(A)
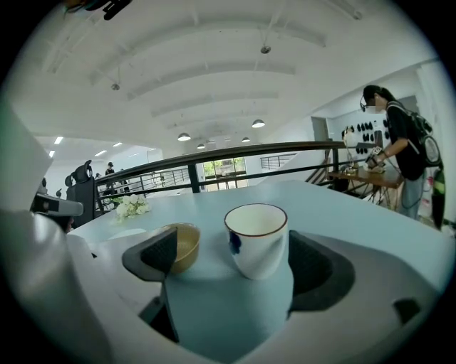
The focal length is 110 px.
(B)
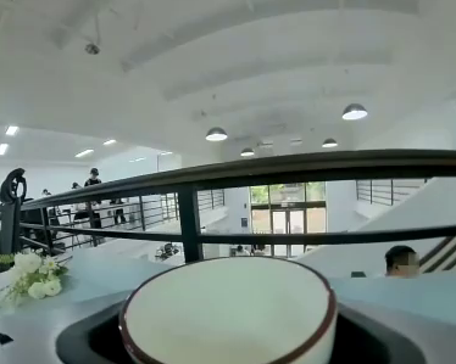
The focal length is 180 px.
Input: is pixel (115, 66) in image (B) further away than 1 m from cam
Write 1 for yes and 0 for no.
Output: 1
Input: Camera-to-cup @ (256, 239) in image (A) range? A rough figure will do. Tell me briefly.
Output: Roughly 0.1 m from the viewpoint.
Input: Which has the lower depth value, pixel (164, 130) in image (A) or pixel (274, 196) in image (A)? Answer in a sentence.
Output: It's pixel (274, 196) in image (A).
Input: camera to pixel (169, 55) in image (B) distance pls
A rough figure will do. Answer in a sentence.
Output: It's 3.1 m away.
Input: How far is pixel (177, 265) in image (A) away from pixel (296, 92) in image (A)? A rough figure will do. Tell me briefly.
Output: Roughly 4.3 m in a straight line.
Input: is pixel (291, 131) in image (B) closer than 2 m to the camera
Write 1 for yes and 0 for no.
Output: 0
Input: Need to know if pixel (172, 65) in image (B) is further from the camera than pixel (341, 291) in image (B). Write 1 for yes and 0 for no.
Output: 1
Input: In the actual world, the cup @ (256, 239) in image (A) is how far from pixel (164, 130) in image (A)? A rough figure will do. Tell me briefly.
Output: Estimated: 5.7 m.
